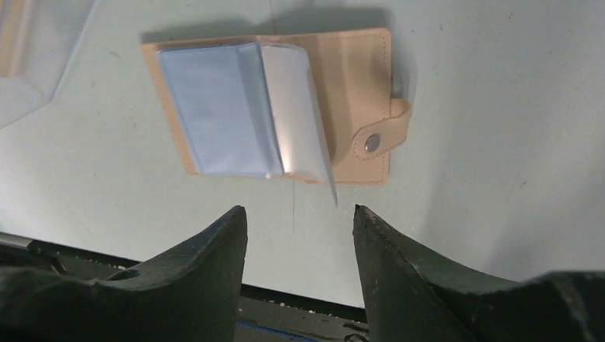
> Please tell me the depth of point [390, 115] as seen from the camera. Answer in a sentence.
Point [390, 115] has a depth from the camera of 19.8 cm.
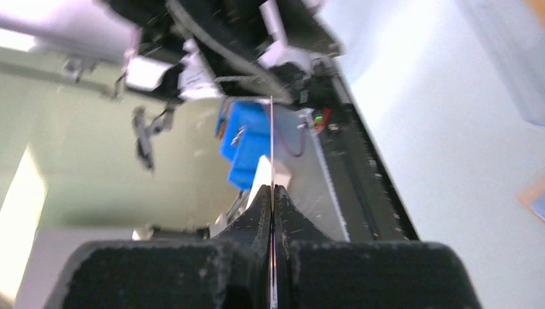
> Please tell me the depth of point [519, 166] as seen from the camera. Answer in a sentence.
Point [519, 166] has a depth from the camera of 30.2 cm.
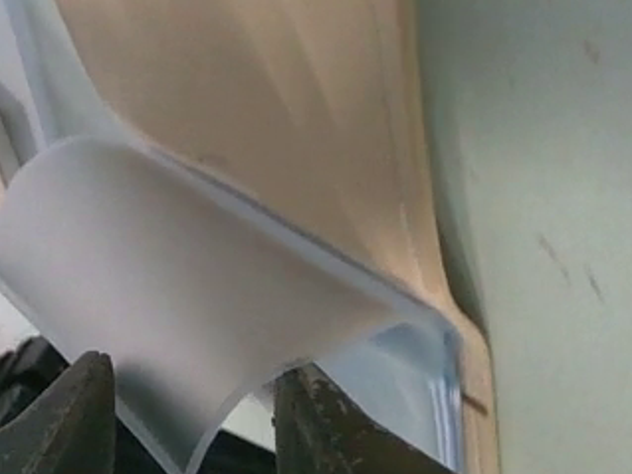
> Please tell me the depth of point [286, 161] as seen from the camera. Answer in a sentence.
Point [286, 161] has a depth from the camera of 16.0 cm.
